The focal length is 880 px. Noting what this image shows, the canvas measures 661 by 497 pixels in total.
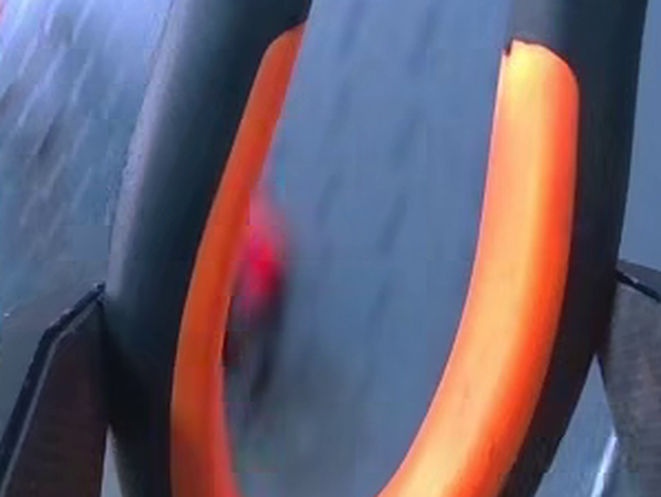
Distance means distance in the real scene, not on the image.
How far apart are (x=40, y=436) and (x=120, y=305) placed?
1.7 cm

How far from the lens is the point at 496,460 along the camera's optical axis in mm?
90

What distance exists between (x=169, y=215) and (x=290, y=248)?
16.5 cm

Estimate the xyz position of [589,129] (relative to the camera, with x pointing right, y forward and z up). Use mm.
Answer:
(26, 89, 12)

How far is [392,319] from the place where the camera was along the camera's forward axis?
8.88 inches

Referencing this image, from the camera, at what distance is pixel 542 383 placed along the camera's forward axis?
91 millimetres

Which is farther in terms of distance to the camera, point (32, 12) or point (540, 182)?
point (32, 12)

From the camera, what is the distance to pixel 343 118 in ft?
0.75

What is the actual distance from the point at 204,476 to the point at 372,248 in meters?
0.14

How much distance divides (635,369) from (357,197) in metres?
0.14

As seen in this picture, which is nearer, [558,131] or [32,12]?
[558,131]

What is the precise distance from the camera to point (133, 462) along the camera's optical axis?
8.8cm

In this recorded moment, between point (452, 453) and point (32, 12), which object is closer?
point (452, 453)

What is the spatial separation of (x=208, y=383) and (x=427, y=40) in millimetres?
138

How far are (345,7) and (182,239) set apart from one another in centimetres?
15.3

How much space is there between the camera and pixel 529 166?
0.295ft

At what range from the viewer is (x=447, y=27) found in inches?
7.97

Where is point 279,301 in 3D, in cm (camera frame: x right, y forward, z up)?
(-1.5, 25.5, -1.5)

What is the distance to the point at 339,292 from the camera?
238 mm

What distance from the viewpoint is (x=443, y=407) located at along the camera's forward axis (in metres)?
0.09

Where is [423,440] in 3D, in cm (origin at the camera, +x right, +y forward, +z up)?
(1.0, 9.5, -2.1)
